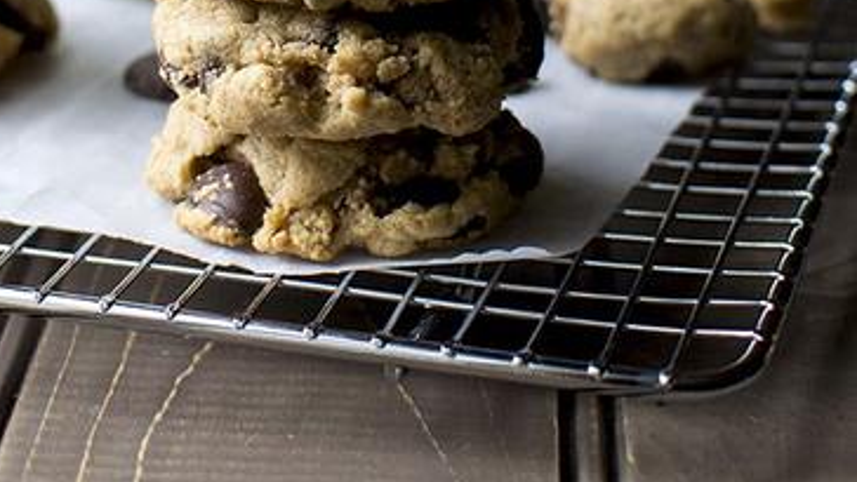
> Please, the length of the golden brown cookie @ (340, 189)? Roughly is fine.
Measured along its longest side, the golden brown cookie @ (340, 189) is about 66mm.
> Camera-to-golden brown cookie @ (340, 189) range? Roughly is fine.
The depth of the golden brown cookie @ (340, 189) is 597mm.
